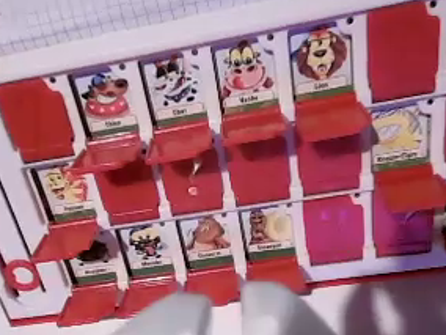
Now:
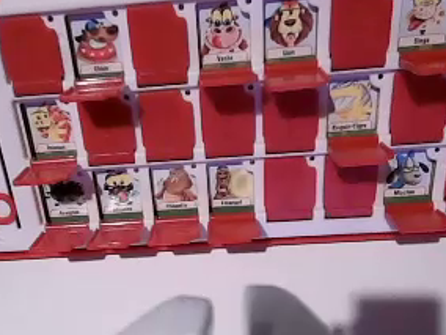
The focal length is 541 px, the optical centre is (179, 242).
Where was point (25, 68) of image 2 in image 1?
[32, 133]
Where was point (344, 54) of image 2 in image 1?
[386, 82]
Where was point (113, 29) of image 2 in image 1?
[122, 82]
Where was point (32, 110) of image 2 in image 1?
[44, 173]
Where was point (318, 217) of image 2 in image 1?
[368, 256]
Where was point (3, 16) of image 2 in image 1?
[2, 83]
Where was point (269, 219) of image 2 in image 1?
[313, 262]
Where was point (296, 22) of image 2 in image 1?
[326, 53]
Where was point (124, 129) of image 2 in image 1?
[145, 184]
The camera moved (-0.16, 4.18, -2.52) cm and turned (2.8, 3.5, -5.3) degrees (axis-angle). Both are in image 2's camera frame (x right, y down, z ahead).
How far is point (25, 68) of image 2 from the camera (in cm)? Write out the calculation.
Same point in image 1: (32, 133)
Lens distortion: small
With the camera's turn undone = (32, 133) rotated by (-2.8, -3.5, 5.3) degrees = (7, 144)
Disparity in y = 144 - 68 = 76 px
Pixels from centre = 144 - 242 = -98 px
Depth = (focal length * move down - pixels from centre * move ahead) / disparity = (541 * 4.18 - (-98) * (-2.52)) / 76 = (2261.38 - 246.96) / 76 = 2014.42 / 76 = 26.5 cm
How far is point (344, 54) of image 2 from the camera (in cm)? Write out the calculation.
Same point in image 1: (386, 82)
Lens distortion: small
With the camera's turn undone = (386, 82) rotated by (-2.8, -3.5, 5.3) degrees = (359, 131)
Disparity in y = 131 - 54 = 77 px
Pixels from centre = 131 - 242 = -111 px
Depth = (focal length * move down - pixels from centre * move ahead) / disparity = (541 * 4.18 - (-111) * (-2.52)) / 77 = (2261.38 - 279.72) / 77 = 1981.66 / 77 = 25.7 cm
